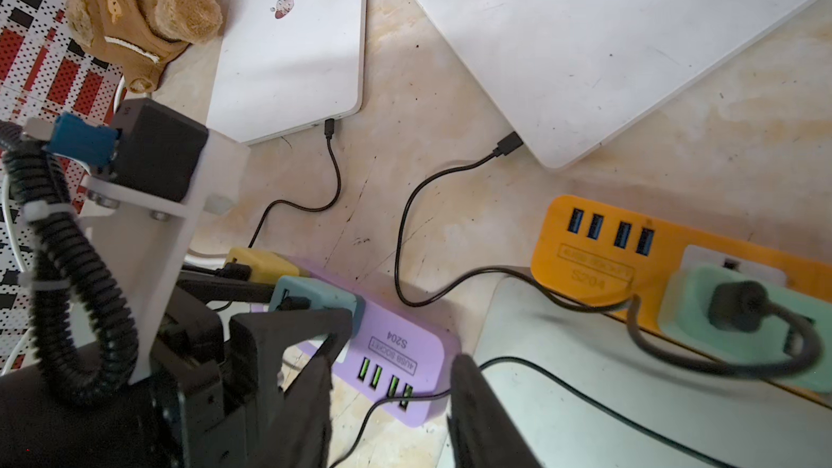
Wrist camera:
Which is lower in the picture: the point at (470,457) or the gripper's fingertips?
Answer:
the point at (470,457)
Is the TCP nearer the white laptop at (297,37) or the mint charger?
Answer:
the mint charger
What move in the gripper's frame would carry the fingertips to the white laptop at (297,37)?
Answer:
left: 9.7 cm / up: 4.9 cm / forward: 34.6 cm
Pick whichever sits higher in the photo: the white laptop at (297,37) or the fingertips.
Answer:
the white laptop at (297,37)
